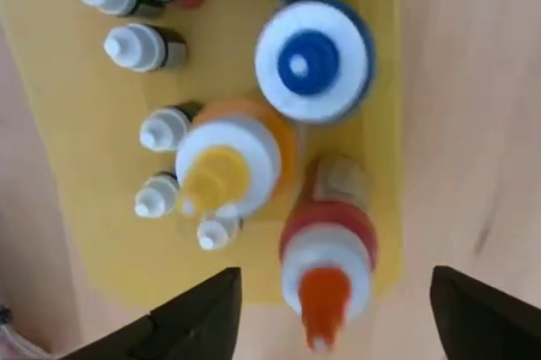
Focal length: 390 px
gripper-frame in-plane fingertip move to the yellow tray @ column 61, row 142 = 14.2 cm to the left, 2.3 cm up
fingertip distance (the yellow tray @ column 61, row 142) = 18.3 cm
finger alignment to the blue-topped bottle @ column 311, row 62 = 0.9 cm to the left, 5.9 cm up
